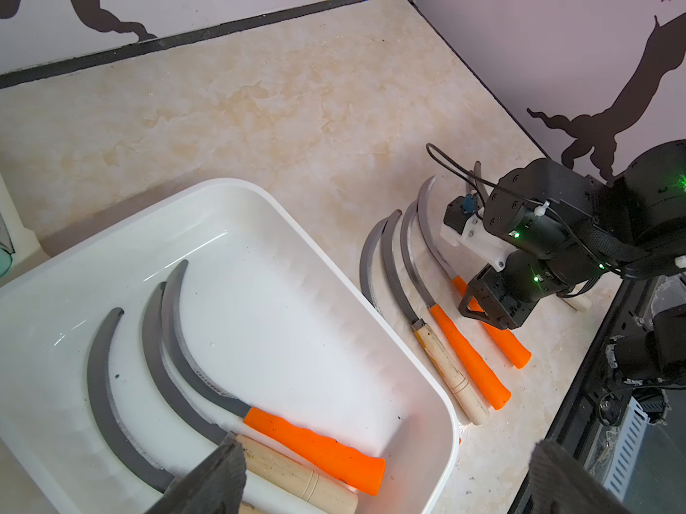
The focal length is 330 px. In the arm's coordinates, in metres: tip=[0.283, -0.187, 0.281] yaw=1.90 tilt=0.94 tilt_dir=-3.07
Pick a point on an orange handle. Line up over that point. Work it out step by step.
Orange handle: at (312, 446)
Spot straight below the gripper: (299, 444)
Gap right in the picture ≈ 0.013 m
Gap up in the picture ≈ -0.001 m
Picture right, in the arm's axes = (cos(yaw), sin(yaw)) = (cos(1.90), sin(1.90)) = (-0.323, 0.946)
Picture up, in the arm's axes = (-sin(yaw), cos(yaw)) = (-0.946, -0.323)
Move = gap right · picture right + gap up · picture up = 0.013 · (-0.323, 0.946) + (-0.001) · (-0.946, -0.323) = (-0.003, 0.013) m
Goal = tip + move = (0.283, -0.187) + (-0.003, 0.013) = (0.280, -0.174) m
Distance to move = √((-0.003)² + 0.013²) = 0.013 m
Lined up already (within 0.02 m)? 0.013 < 0.02, so yes
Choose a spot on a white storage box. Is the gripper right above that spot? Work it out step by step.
White storage box: at (438, 417)
Spot straight below the gripper: (299, 444)
Gap right in the picture ≈ 0.134 m
Gap up in the picture ≈ 0.023 m
Picture right, in the arm's axes = (cos(yaw), sin(yaw)) = (cos(1.90), sin(1.90)) = (-0.323, 0.946)
Picture up, in the arm's axes = (-sin(yaw), cos(yaw)) = (-0.946, -0.323)
Move = gap right · picture right + gap up · picture up = 0.134 · (-0.323, 0.946) + 0.023 · (-0.946, -0.323) = (-0.065, 0.119) m
Goal = tip + move = (0.283, -0.187) + (-0.065, 0.119) = (0.218, -0.068) m
Distance to move = √((-0.065)² + 0.119²) = 0.136 m
Lined up (within 0.02 m)? 0.136 ≥ 0.02, so no
